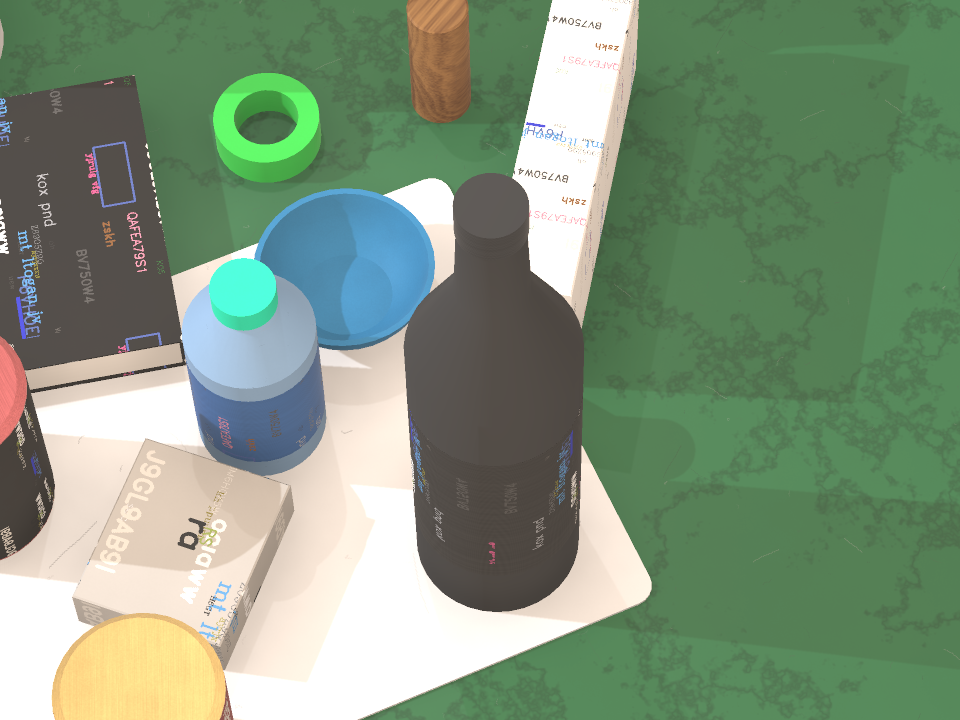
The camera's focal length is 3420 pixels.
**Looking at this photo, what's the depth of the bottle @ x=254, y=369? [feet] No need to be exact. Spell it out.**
five feet

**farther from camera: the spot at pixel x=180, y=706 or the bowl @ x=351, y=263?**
the bowl @ x=351, y=263

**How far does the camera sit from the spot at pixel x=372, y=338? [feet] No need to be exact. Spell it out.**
five feet

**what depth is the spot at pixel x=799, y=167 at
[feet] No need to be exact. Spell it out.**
six feet

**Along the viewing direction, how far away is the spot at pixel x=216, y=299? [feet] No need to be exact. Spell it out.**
five feet

